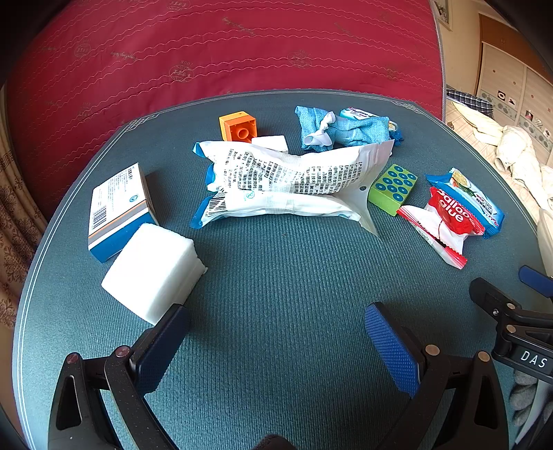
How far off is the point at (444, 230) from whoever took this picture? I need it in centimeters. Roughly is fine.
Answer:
12 centimeters
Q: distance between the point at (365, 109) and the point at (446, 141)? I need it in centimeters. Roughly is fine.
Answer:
17 centimeters
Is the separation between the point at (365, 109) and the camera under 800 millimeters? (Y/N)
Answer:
Y
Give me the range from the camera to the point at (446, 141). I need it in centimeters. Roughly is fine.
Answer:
27 centimeters
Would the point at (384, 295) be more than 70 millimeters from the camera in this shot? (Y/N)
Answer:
Y
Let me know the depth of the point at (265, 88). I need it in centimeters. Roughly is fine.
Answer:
45 centimeters
